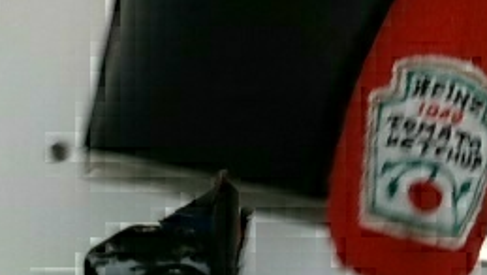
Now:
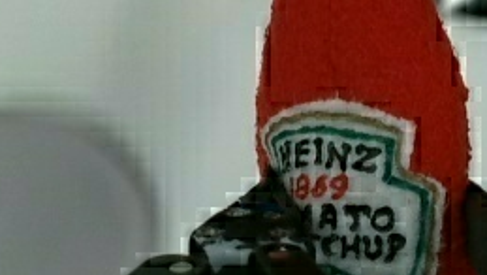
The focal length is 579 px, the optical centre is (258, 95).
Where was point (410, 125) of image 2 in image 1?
moved
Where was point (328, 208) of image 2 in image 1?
moved
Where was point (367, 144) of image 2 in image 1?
moved
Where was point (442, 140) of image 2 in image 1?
moved
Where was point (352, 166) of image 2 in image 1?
moved
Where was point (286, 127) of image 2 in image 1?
moved
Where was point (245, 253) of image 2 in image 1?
on the gripper
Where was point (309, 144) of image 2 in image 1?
moved
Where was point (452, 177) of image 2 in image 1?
moved
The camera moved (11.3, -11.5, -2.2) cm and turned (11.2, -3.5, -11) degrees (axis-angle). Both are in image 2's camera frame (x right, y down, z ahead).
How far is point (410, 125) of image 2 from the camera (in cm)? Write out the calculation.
Same point in image 1: it moved, so can't triangulate
Estimated depth ≈ 14.8 cm
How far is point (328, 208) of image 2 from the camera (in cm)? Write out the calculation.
Same point in image 1: it moved, so can't triangulate
Estimated depth ≈ 14.5 cm
